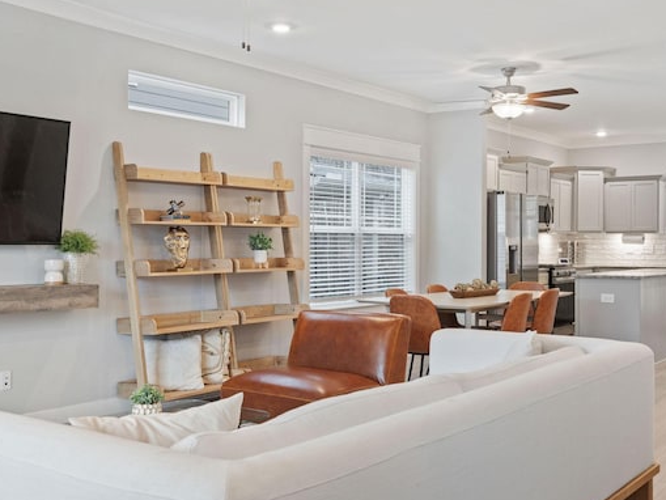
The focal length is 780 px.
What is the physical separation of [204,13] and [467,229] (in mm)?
4097

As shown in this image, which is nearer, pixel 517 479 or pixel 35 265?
pixel 517 479

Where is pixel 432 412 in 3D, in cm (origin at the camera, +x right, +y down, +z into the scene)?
(27, 44, 210)

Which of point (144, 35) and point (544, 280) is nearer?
point (144, 35)

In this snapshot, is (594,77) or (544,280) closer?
(594,77)

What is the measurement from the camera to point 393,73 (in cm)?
708

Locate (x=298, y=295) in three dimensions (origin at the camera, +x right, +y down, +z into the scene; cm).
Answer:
(-29, 38, 659)

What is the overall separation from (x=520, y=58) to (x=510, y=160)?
3.26 m

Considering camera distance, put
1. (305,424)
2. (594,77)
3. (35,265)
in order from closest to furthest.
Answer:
(305,424) → (35,265) → (594,77)

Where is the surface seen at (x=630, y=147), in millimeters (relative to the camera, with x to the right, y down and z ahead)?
(4339, -1500, 11337)

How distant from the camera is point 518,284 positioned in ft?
24.0

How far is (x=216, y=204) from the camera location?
5.81 metres

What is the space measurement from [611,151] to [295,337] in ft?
27.3

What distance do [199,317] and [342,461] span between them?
4101 mm

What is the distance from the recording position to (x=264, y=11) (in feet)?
17.1

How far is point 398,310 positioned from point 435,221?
3.07m

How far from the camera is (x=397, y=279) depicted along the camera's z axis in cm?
833

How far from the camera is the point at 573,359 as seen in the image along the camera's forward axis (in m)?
2.96

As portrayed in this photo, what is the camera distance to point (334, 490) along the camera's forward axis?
1670 millimetres

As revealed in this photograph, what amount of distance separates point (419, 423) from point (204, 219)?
3.92 meters

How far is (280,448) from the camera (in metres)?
1.83

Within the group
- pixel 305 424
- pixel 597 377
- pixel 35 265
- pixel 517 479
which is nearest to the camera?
pixel 305 424

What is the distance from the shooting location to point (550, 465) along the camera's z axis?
8.50 ft
